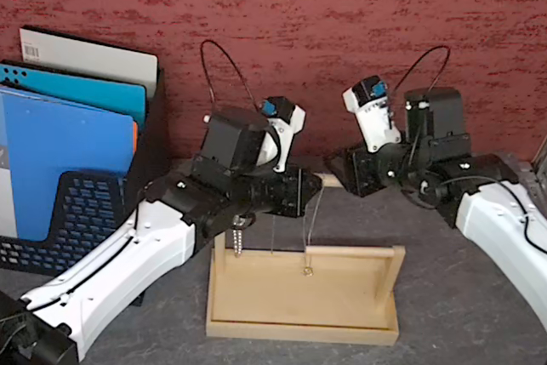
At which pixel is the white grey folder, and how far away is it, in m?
(85, 59), 0.997 m
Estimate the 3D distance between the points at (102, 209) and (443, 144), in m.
0.474
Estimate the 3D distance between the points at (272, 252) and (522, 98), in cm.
57.0
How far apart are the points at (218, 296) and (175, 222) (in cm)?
44.4
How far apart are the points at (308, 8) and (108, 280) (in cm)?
64.8
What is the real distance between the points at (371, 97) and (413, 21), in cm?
32.2
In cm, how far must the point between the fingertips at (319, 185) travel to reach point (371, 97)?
13.7
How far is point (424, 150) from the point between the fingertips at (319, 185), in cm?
17.7
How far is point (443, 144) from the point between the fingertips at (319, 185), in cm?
19.3
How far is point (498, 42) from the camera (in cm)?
105.5
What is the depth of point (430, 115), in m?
0.695
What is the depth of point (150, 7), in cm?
99.9
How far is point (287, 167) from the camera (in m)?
0.752
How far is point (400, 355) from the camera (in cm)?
97.4
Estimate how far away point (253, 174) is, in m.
0.734
